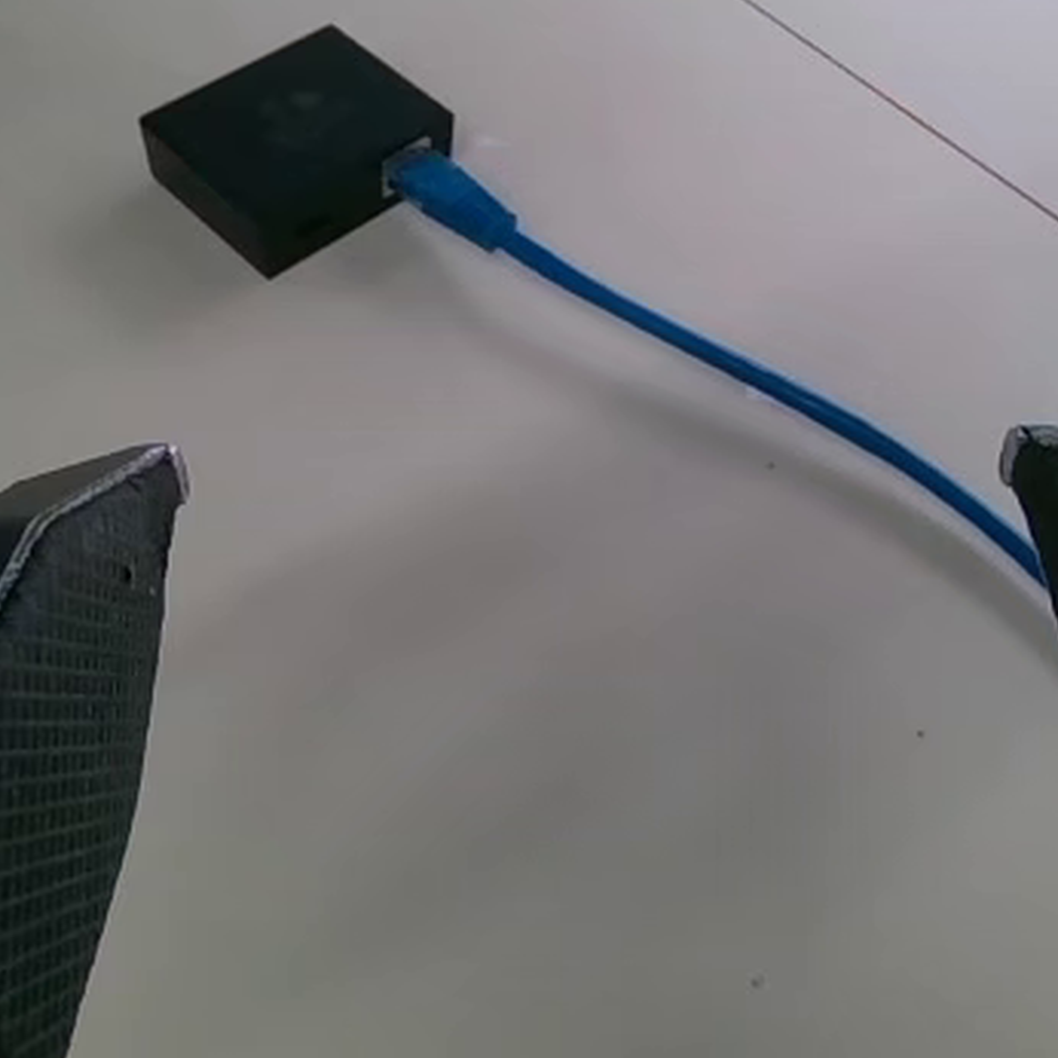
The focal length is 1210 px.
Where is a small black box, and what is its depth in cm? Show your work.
Position in the image: (273, 154)
Endpoints: (190, 207), (404, 82)
Span in the image = √((404 - 190)² + (207 - 82)²) = 248 px
Real span ≈ 5.8 cm
Depth = focal length · real span / span in the image = 1210 · 5.8 / 248 = 28.3 cm
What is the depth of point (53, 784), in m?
0.072
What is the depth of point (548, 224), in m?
0.278
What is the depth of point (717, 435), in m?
0.241
